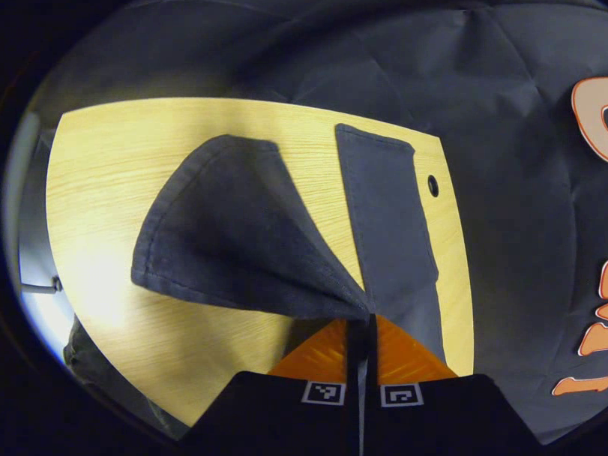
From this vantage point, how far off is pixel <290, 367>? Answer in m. 0.089 m
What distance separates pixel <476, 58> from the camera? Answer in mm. 376 mm
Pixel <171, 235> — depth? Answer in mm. 192 mm
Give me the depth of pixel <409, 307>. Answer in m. 0.390 m
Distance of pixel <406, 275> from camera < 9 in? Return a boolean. False
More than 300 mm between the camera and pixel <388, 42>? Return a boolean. True
